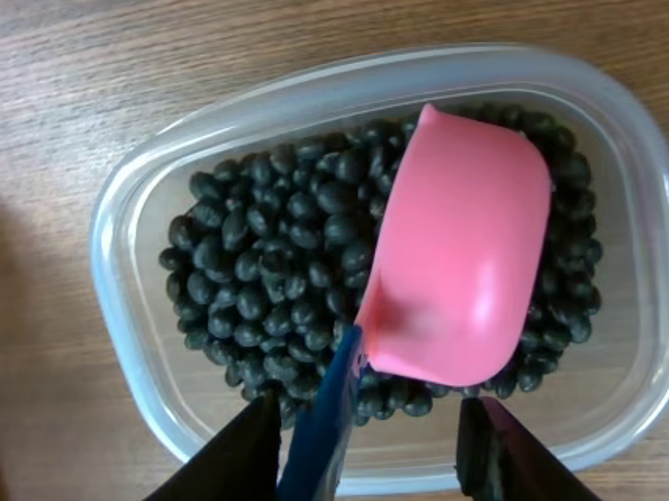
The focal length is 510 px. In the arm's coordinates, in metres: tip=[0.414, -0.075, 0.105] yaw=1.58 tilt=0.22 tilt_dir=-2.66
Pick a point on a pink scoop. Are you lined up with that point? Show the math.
Pink scoop: pixel (443, 308)
Where the gripper would land: (389, 351)
Offset right in the picture ≈ 0.012 m
Offset up in the picture ≈ 0.011 m
Picture right, in the arm's axes = (cos(yaw), sin(yaw)) = (cos(1.58), sin(1.58)) = (-0.009, 1.000)
Picture up, in the arm's axes = (-sin(yaw), cos(yaw)) = (-1.000, -0.009)
Move = offset right * picture right + offset up * picture up = 0.012 * (-0.009, 1.000) + 0.011 * (-1.000, -0.009) = (-0.011, 0.012) m
New position = tip + move = (0.414, -0.075) + (-0.011, 0.012) = (0.403, -0.063) m
Distance to move = sqrt((-0.011)^2 + 0.012^2) = 0.016 m
Lined up (within 0.02 m)? 0.016 < 0.02, so yes
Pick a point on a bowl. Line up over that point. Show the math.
Bowl: pixel (607, 120)
Where the gripper would land: (389, 351)
Offset right in the picture ≈ 0.051 m
Offset up in the picture ≈ 0.055 m
Picture right, in the arm's axes = (cos(yaw), sin(yaw)) = (cos(1.58), sin(1.58)) = (-0.009, 1.000)
Picture up, in the arm's axes = (-sin(yaw), cos(yaw)) = (-1.000, -0.009)
Move = offset right * picture right + offset up * picture up = 0.051 * (-0.009, 1.000) + 0.055 * (-1.000, -0.009) = (-0.055, 0.051) m
New position = tip + move = (0.414, -0.075) + (-0.055, 0.051) = (0.359, -0.024) m
Distance to move = sqrt((-0.055)^2 + 0.051^2) = 0.075 m
Lined up before moving (within 0.02 m)? 0.075 >= 0.02, so no
